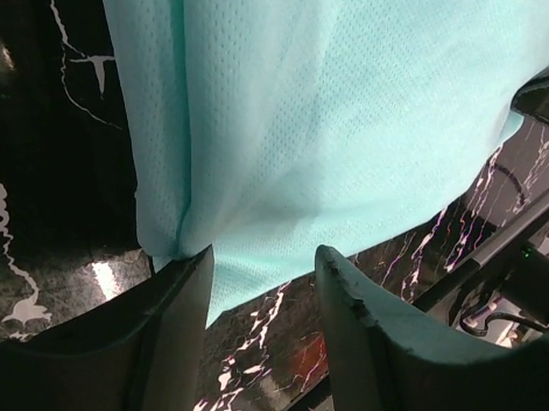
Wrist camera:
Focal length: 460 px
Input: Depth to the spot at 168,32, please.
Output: 9cm
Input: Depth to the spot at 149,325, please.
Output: 8cm
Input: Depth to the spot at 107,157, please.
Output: 11cm
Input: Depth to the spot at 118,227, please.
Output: 13cm
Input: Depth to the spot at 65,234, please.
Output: 12cm
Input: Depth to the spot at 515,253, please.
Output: 48cm
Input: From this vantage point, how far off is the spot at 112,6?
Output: 9cm
